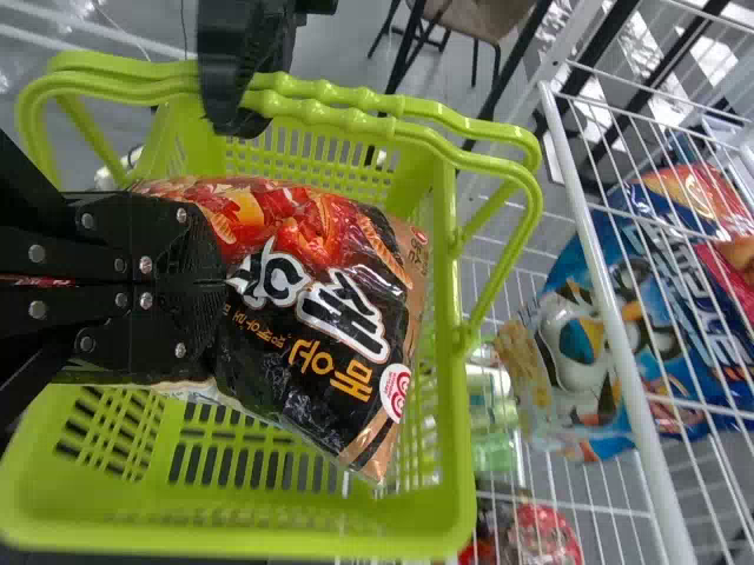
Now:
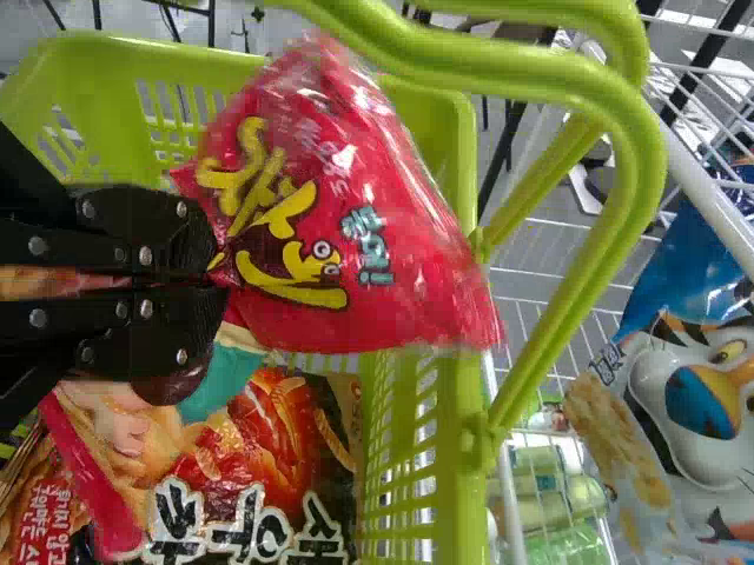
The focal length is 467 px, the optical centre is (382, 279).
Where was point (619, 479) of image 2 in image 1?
[522, 390]
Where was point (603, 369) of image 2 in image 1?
[525, 315]
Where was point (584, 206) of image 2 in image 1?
[553, 175]
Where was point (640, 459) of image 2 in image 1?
[537, 377]
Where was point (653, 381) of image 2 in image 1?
[554, 327]
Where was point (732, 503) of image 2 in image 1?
[584, 403]
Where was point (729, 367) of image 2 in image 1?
[600, 320]
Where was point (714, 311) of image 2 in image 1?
hidden
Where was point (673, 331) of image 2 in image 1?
[573, 293]
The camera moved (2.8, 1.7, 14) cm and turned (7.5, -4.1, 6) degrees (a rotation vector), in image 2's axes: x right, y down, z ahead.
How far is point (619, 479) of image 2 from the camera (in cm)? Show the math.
Match in image 1: (522, 390)
Lens distortion: small
With the camera's turn undone = (522, 390) rotated by (-7.5, 4.1, -6) degrees = (581, 442)
Shift in x = 581 - 619 = -38 px
Pixels from centre = 581 - 382 = 199 px
Depth = (focal length * move right - pixels from centre * move ahead) / shift = (467 * 2.8 - 199 * 14) / (-38) = (1307.6 - 2786) / (-38) = -1478.4 / (-38) = 38.9 cm
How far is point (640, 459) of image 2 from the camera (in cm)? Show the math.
Match in image 1: (537, 377)
Lens distortion: small
With the camera's turn undone = (537, 377) rotated by (-7.5, 4.1, -6) degrees = (595, 427)
Shift in x = 595 - 640 = -45 px
Pixels from centre = 595 - 382 = 213 px
Depth = (focal length * move right - pixels from centre * move ahead) / shift = (467 * 2.8 - 213 * 14) / (-45) = (1307.6 - 2982) / (-45) = -1674.4 / (-45) = 37.2 cm
